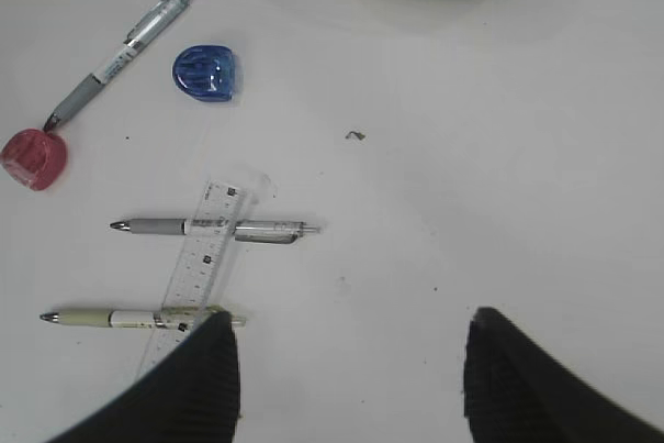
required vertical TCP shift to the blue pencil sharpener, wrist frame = Up by 5mm.
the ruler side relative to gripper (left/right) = Left.
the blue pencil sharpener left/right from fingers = Left by 94mm.
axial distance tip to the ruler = 233mm.
